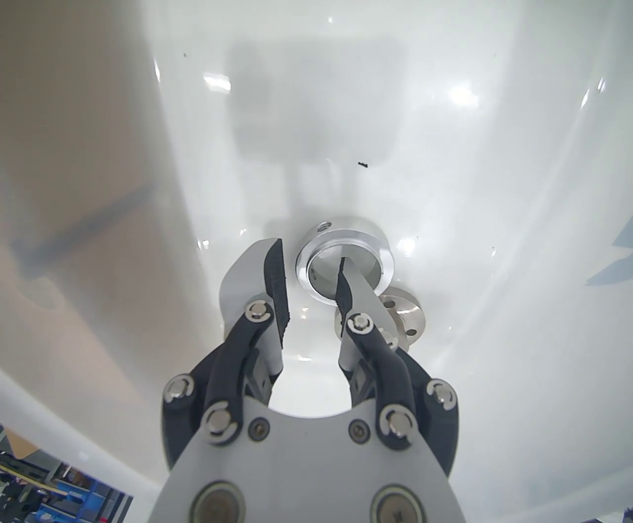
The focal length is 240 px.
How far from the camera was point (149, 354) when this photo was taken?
12.1cm

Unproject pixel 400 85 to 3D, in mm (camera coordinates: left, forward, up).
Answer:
(-34, 85, 67)

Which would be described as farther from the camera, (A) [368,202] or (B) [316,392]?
(B) [316,392]

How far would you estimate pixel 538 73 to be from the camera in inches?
3.01

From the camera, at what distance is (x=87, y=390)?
8.3cm

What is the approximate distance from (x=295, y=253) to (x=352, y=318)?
5.5cm

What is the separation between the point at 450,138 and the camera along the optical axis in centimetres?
9.3

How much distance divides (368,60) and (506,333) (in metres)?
0.179

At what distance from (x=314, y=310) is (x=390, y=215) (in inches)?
3.02

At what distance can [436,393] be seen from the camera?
70mm

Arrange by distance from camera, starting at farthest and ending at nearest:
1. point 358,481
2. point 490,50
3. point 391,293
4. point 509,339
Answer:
1. point 509,339
2. point 391,293
3. point 490,50
4. point 358,481

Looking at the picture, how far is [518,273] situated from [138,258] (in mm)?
197

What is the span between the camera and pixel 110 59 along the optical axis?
2.97 inches

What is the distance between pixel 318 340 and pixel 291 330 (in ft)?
0.072

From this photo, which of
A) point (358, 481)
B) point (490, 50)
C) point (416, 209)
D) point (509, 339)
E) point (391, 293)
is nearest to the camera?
point (358, 481)

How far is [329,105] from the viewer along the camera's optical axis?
0.091 metres

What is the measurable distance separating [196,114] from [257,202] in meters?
0.044

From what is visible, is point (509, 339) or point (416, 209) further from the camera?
point (509, 339)

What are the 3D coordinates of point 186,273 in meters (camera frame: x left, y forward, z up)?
(0.074, 0.142, -0.005)

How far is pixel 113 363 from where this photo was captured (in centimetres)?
9.7

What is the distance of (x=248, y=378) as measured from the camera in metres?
0.072

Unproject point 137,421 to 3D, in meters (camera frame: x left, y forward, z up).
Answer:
(0.086, 0.112, -0.079)

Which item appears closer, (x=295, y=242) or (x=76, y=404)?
(x=76, y=404)
